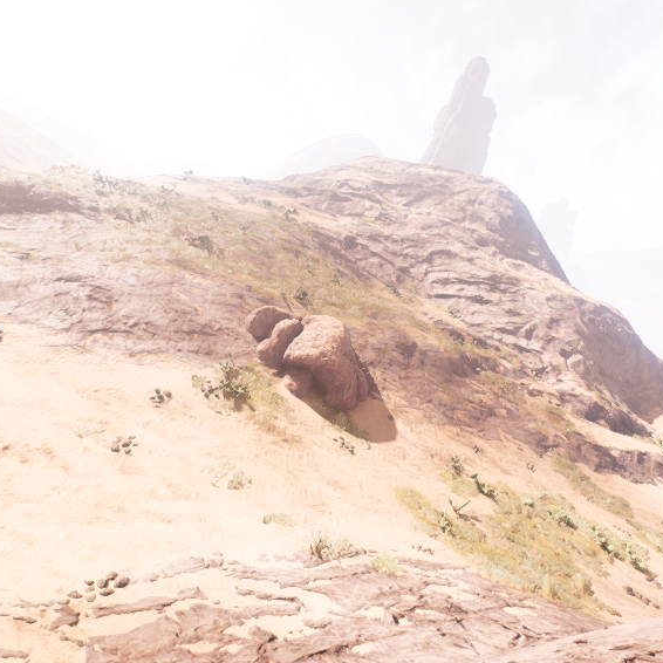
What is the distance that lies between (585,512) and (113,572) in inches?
640

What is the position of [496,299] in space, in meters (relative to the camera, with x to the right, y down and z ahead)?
(13.15, -2.59, 30.43)

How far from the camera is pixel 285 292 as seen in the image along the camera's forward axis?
62.9 feet

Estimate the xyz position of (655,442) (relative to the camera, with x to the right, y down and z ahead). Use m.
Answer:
(19.90, 6.81, 23.53)

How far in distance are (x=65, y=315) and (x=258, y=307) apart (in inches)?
287

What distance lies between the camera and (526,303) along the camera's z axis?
30.4 m

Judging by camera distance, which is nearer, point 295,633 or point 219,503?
point 295,633

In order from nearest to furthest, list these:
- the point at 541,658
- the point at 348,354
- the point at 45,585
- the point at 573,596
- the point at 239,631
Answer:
the point at 541,658
the point at 239,631
the point at 45,585
the point at 573,596
the point at 348,354

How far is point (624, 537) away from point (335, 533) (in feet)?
39.6

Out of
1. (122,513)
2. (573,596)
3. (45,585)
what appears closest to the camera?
(45,585)

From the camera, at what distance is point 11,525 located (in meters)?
5.90

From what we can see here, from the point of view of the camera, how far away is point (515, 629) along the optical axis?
484 cm

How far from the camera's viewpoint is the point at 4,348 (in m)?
11.0

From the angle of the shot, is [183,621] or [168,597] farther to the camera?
[168,597]

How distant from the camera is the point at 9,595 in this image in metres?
4.47

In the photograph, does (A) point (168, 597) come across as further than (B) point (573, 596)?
No

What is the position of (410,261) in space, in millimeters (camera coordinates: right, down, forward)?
(6797, -6033, 32651)

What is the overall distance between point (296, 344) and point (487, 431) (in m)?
10.3

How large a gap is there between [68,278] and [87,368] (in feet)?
14.9

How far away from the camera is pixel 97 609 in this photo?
177 inches

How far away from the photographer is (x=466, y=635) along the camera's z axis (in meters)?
4.54

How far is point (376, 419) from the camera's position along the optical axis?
48.8ft

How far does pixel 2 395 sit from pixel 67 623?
755 cm
